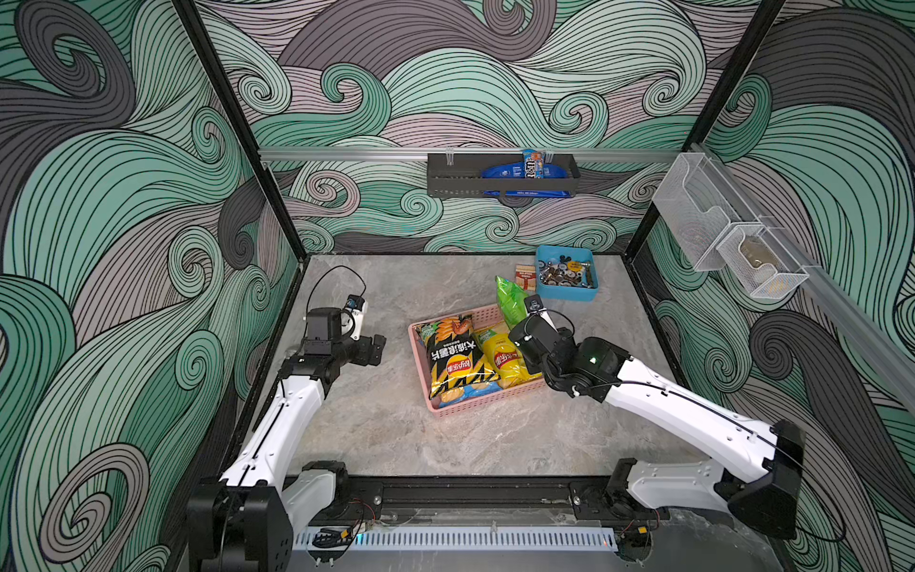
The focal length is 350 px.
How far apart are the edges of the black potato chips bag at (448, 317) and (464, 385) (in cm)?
18.2
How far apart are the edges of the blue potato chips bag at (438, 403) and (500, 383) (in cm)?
16.1
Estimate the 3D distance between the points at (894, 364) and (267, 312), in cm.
133.3
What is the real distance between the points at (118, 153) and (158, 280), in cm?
22.9
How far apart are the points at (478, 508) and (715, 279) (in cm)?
80.5
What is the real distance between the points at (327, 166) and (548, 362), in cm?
84.1
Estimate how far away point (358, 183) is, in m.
1.07
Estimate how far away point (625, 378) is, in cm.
47.5
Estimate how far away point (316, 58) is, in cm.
81.0
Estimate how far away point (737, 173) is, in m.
0.82
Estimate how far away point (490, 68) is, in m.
0.82
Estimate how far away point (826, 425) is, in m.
0.63
